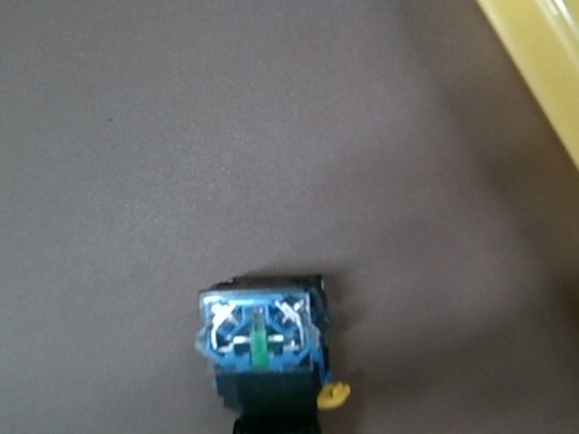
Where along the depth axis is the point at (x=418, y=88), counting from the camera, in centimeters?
Approximately 17.8 cm
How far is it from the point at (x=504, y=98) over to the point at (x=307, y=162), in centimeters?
Approximately 6.6 cm
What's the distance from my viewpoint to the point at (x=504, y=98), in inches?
Approximately 6.7 in
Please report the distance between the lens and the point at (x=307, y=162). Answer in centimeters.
Approximately 18.9 cm
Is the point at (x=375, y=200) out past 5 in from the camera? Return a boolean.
True
